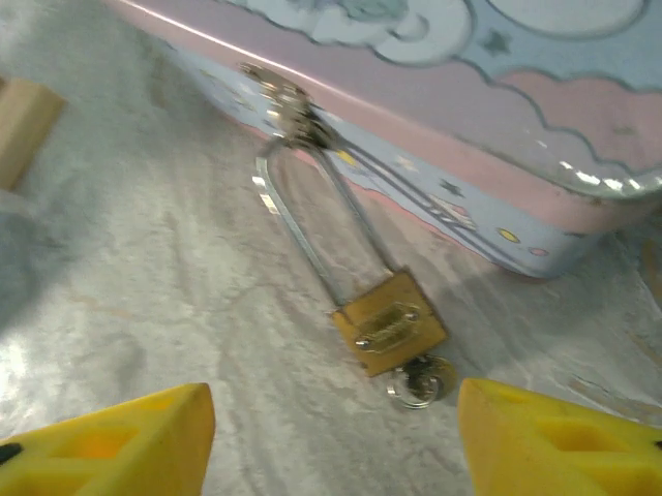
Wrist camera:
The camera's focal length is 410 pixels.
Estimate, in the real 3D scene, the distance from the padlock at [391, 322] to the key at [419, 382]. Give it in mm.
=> The distance is about 25 mm.
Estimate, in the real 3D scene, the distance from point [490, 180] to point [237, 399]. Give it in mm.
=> The distance is about 120 mm.
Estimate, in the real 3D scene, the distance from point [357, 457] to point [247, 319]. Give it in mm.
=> The distance is about 63 mm.
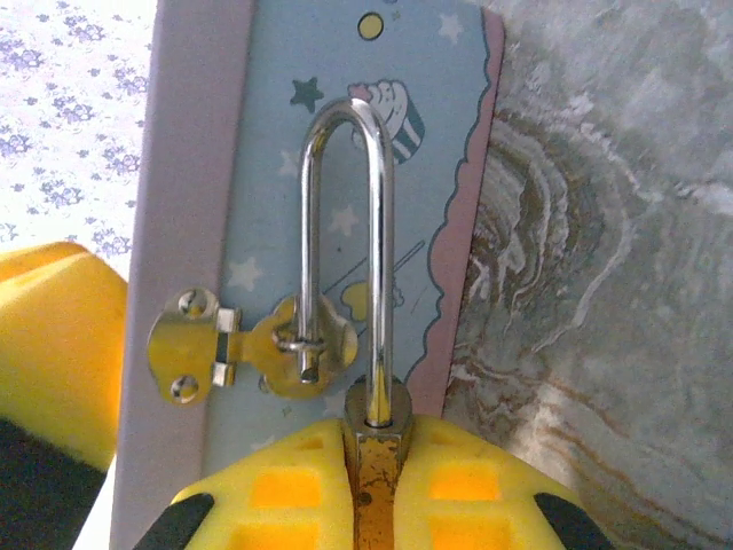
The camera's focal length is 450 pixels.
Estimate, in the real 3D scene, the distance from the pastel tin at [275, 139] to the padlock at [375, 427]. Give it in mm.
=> The distance is about 55 mm.
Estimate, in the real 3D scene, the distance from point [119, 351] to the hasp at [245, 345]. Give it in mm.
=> The distance is about 26 mm.
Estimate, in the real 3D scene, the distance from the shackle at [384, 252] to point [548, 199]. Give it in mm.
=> The distance is about 39 mm.
